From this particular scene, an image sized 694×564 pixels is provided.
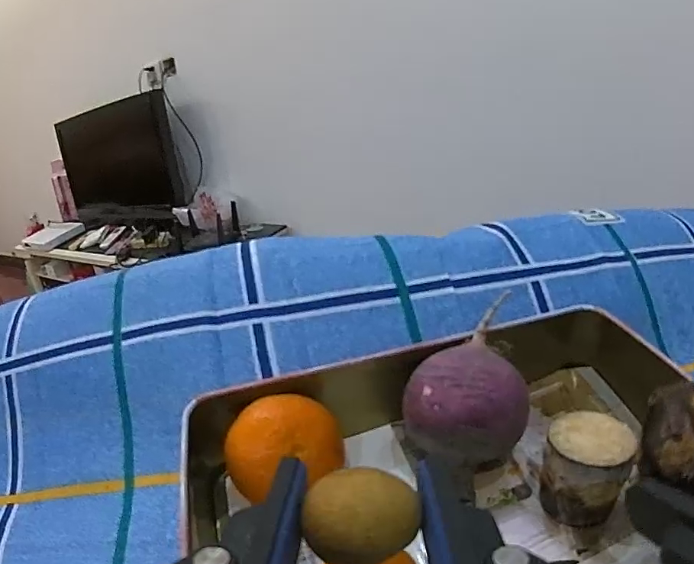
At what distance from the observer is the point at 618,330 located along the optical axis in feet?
0.640

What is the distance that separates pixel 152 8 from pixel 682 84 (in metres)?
1.711

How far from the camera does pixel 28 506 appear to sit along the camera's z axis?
177mm

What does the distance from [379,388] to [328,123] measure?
124.5 cm

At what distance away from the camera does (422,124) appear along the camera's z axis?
3.929ft

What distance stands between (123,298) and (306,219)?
1.285m

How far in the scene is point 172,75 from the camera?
1.530 metres

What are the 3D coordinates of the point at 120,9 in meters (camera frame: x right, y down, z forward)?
(-0.911, -1.149, 1.510)

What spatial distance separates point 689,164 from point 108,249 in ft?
6.044

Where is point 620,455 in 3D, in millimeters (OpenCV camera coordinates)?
(96, 57, 135)

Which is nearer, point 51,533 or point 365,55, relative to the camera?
point 51,533

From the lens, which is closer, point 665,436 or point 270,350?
point 665,436

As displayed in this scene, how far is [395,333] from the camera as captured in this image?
23.6 cm

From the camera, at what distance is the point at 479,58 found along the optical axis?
1.046m

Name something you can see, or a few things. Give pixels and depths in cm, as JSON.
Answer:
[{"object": "purple turnip", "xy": [466, 401], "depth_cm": 16.3}, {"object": "brown kiwi", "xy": [361, 517], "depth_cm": 9.1}, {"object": "metal tray", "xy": [619, 329], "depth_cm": 19.4}]

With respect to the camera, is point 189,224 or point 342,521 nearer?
point 342,521

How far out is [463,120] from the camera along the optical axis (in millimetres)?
1137

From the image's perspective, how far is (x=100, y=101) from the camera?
1.778 metres
